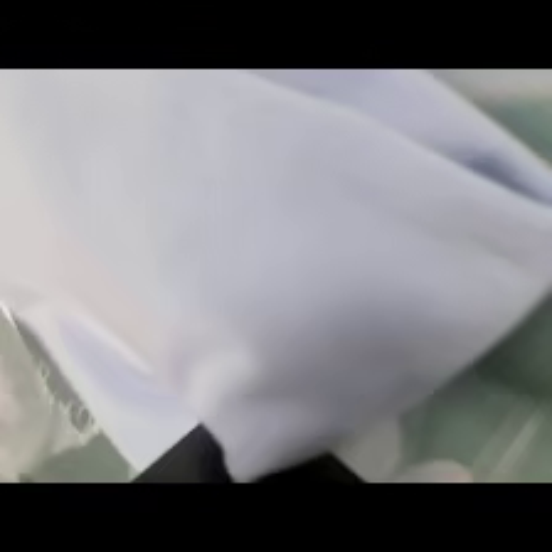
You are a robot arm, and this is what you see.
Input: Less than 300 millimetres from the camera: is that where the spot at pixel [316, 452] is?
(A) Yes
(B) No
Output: A
